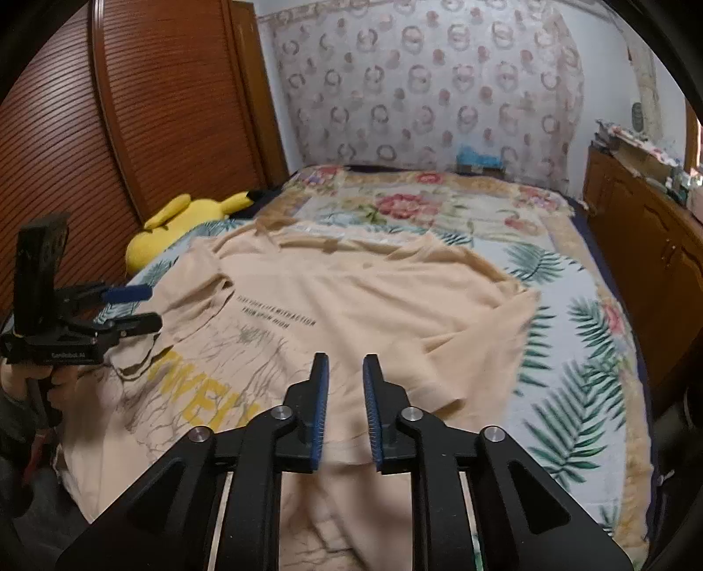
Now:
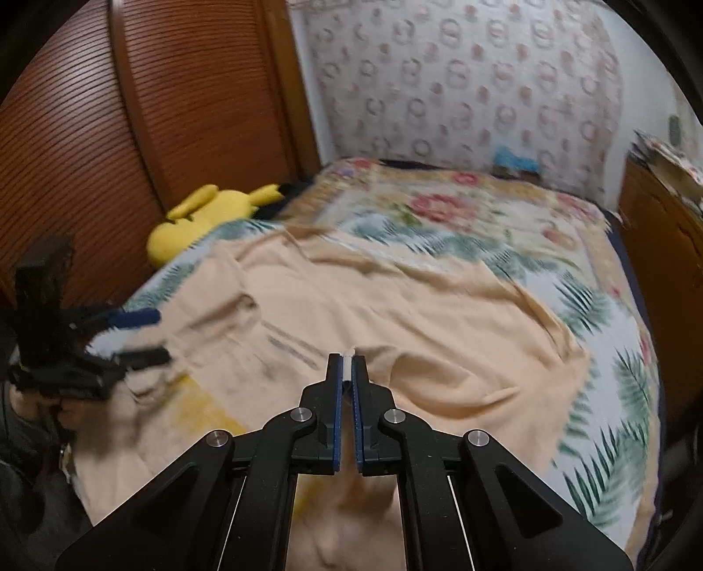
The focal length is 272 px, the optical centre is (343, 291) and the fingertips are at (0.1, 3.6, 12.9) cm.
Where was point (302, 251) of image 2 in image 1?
[271, 238]
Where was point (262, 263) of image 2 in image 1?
[236, 252]
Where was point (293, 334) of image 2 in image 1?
[266, 303]
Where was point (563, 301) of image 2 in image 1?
[512, 261]
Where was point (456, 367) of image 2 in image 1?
[410, 314]
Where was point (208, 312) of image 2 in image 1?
[189, 293]
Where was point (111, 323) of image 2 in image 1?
[104, 297]
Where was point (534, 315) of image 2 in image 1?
[482, 271]
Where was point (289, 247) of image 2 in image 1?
[259, 236]
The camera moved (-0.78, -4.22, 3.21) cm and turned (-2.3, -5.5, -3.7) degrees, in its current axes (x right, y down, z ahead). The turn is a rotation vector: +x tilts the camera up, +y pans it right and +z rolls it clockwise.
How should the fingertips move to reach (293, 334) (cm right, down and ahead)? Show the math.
In image 1: (266, 303)
Lens distortion: small
Without the rotation = (266, 303) rotated by (2.3, 5.5, 3.7) degrees = (293, 288)
Parallax in y = 288 - 334 = -46 px
Pixels from centre = 288 - 291 = -3 px
Depth = (focal length * move down - pixels from centre * move ahead) / parallax = (272 * (-4.22) - (-3) * 3.21) / (-46) = (-1147.84 - (-9.63)) / (-46) = -1138.21 / (-46) = 24.7 cm
Right of the camera ≈ -4.7 cm
Down from the camera ≈ 4.0 cm
Offset = (right, down, depth) - fingertips = (-4.7, 4.0, 24.7) - (0.1, 3.6, 12.9) = (-4.8, 0.4, 11.8) cm
If I closed now, would that point be between the fingertips? no
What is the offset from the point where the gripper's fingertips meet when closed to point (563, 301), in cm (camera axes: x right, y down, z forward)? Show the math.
In image 1: (512, 261)
Lens distortion: too large to triangulate
Depth by eye ≈ 21.2 cm
Right of the camera ≈ 22.6 cm
Down from the camera ≈ 1.1 cm
Offset = (right, down, depth) - fingertips = (22.6, 1.1, 21.2) - (0.1, 3.6, 12.9) = (22.5, -2.5, 8.3) cm
If I closed now, would that point be between the fingertips? no
